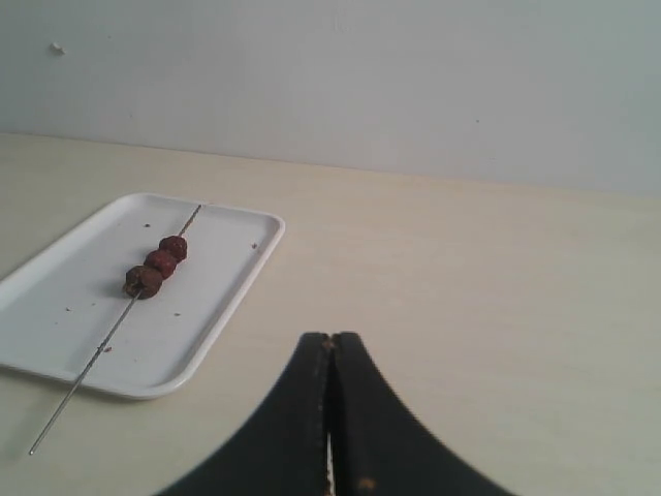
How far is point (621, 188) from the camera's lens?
2.082ft

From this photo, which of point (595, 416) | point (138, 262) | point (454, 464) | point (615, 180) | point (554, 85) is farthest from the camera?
point (615, 180)

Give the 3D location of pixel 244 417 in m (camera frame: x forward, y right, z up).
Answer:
(0.327, -0.054, -0.121)

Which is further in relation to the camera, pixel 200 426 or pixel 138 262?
pixel 138 262

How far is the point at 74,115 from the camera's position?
67.0 cm

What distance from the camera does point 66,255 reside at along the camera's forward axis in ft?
1.514

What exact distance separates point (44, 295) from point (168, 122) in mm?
310

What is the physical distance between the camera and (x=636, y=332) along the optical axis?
0.423 meters

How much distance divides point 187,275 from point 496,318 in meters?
0.267

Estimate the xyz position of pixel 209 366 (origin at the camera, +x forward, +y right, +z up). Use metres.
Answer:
(0.363, -0.085, -0.098)

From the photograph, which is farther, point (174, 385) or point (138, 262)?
point (138, 262)

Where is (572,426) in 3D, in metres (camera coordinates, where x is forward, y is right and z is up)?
(0.338, 0.160, -0.130)

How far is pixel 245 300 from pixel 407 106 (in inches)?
12.60

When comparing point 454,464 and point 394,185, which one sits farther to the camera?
point 394,185

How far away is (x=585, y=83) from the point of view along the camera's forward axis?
571 millimetres

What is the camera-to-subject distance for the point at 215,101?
2.086ft

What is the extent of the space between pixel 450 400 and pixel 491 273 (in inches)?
6.65

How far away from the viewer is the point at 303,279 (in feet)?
1.499

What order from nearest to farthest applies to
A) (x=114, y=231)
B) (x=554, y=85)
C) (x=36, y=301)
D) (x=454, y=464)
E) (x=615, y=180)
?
(x=454, y=464) < (x=36, y=301) < (x=114, y=231) < (x=554, y=85) < (x=615, y=180)

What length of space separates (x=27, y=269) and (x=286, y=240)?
8.92 inches

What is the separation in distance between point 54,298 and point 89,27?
35.6 cm

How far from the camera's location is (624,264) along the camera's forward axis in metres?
0.512

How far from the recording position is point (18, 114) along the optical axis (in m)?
0.678
